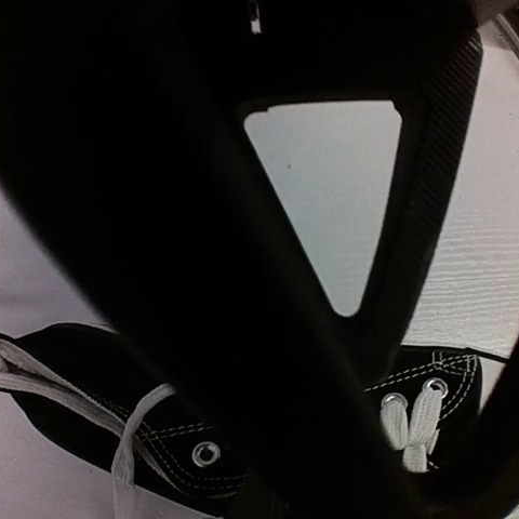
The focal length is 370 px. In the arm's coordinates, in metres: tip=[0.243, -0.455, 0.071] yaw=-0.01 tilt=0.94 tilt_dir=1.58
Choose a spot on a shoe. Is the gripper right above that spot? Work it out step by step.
Shoe: pixel (64, 400)
Going straight down, the gripper lands at: (298, 437)
Offset right in the image: about -0.088 m
Offset up in the image: about 0.006 m
Image right, in the arm's axes = (cos(yaw), sin(yaw)) = (cos(-0.01), sin(-0.01)) = (1.000, -0.010)
Image up, in the arm's axes = (-sin(yaw), cos(yaw)) = (0.010, 1.000)
Move = offset right * image right + offset up * image up = -0.088 * (1.000, -0.010) + 0.006 * (0.010, 1.000) = (-0.088, 0.007) m
Target = tip + move = (0.243, -0.455) + (-0.088, 0.007) = (0.155, -0.448) m
Distance to move = sqrt((-0.088)^2 + 0.007^2) = 0.088 m
Lined up (within 0.02 m)? 0.088 >= 0.02, so no
